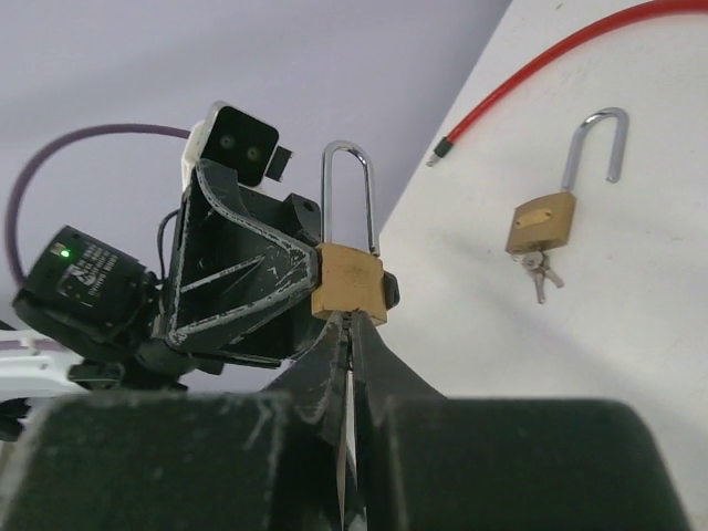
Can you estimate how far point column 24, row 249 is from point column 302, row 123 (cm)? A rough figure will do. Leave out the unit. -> 47
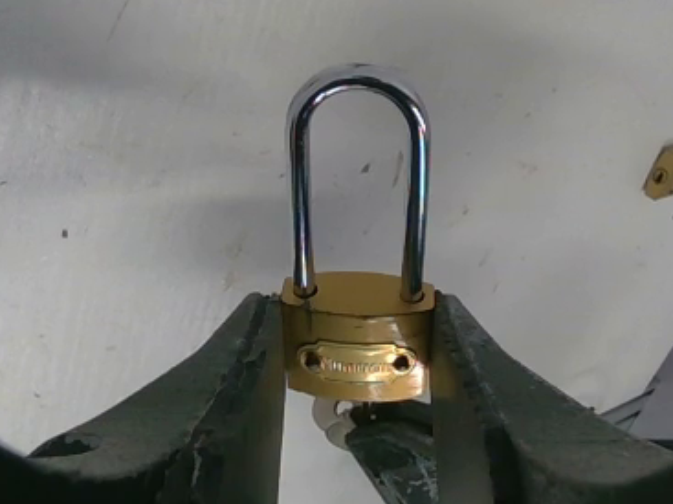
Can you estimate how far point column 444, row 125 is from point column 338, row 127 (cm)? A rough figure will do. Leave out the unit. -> 5
